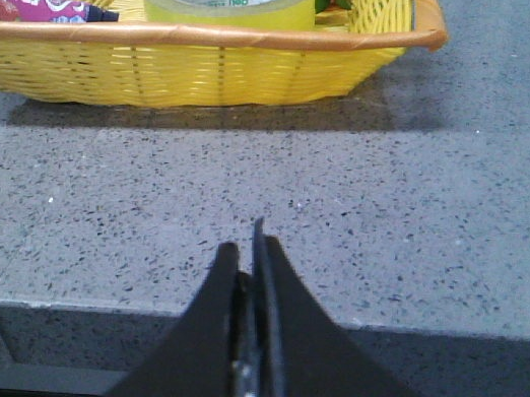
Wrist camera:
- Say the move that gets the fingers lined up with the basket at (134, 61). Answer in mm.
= left: 60 and up: 18
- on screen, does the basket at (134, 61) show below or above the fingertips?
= above
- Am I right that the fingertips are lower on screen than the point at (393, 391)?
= no
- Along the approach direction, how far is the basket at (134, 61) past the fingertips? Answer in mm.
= 164
